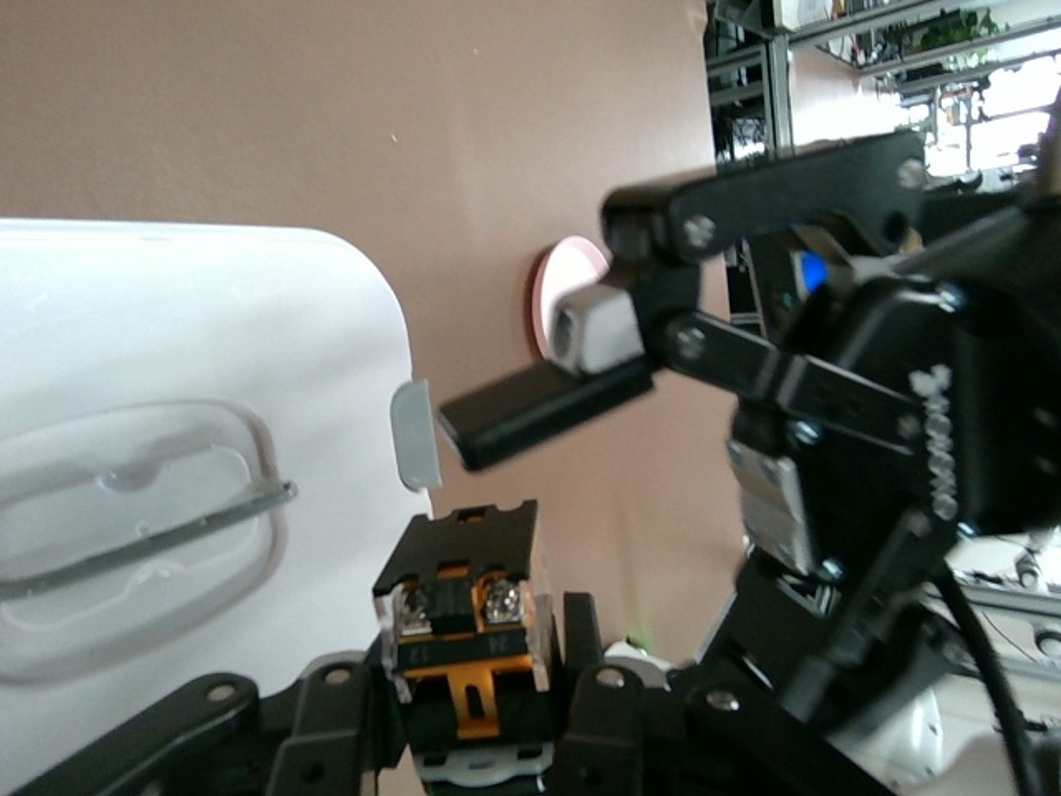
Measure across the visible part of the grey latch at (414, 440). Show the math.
True span ≈ 6.2 cm
Opposite edges: (406, 383), (421, 489)
Apparent span = √((421 − 406)² + (489 − 383)²) = 107 px
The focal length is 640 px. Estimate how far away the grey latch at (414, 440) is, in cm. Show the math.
Distance = focal length × true span / apparent span = 640 × 6.2 / 107 = 37.1 cm
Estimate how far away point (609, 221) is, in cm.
12.3
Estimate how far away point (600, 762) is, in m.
0.087
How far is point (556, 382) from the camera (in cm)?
12.0
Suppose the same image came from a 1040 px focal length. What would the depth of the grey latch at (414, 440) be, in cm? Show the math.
Distance = focal length × true span / apparent span = 1040 × 6.2 / 107 = 60.3 cm
